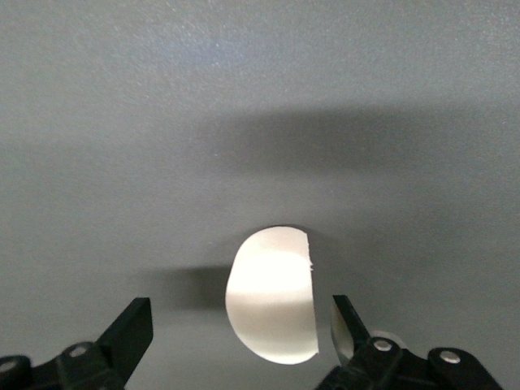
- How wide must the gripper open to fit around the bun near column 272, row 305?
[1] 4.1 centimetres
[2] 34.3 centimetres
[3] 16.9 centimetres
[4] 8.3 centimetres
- 1
